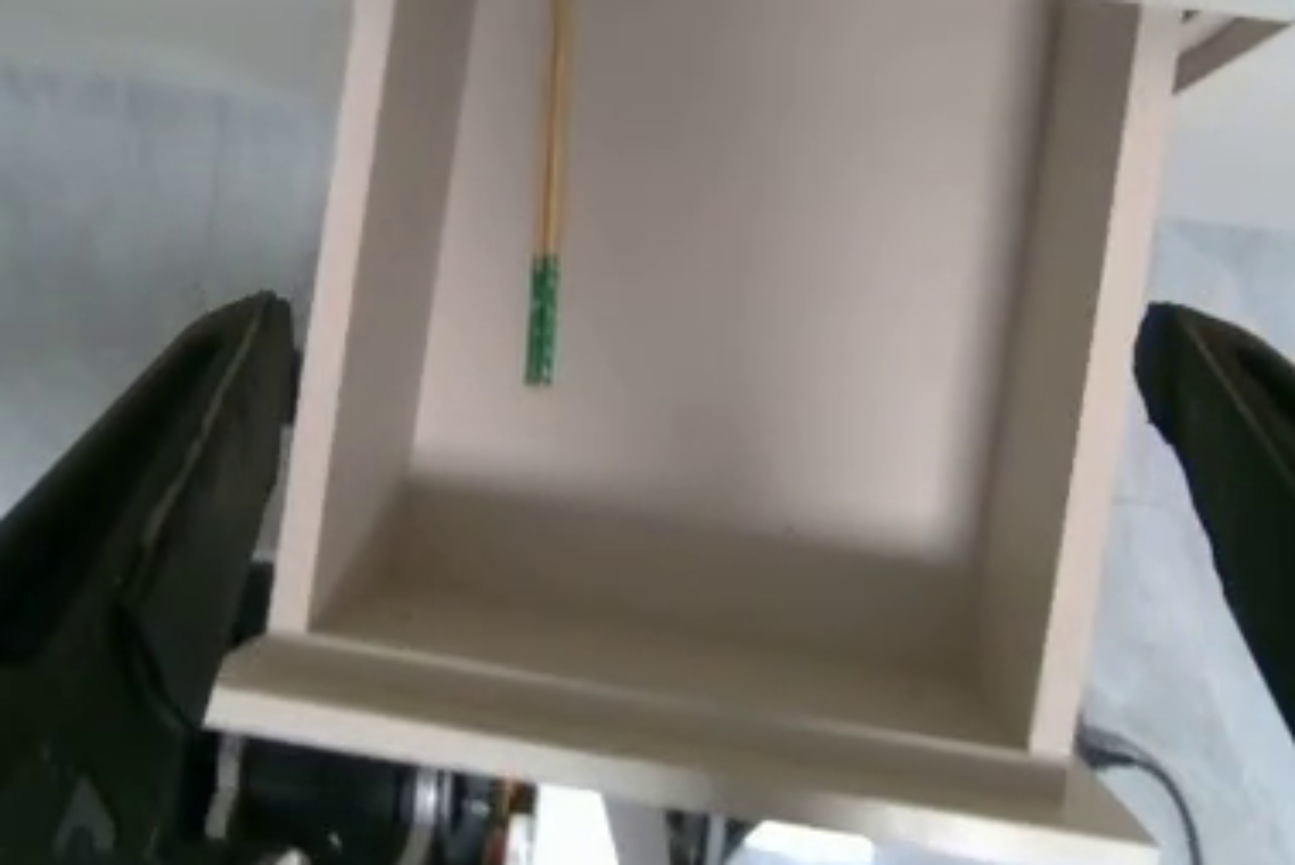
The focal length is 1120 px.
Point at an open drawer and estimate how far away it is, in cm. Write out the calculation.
Position in the image: (681, 671)
Opposite edges: (311, 308), (1116, 442)
Span in the image = sqrt((1116 - 311)^2 + (442 - 308)^2) = 816 px
Physical span: about 35.1 cm
Depth = focal length * physical span / span in the image = 1120 * 35.1 / 816 = 48.2 cm
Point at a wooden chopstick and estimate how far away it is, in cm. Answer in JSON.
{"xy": [548, 179], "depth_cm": 61.4}
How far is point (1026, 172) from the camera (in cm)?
58.3
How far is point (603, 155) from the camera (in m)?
0.613
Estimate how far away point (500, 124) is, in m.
0.611
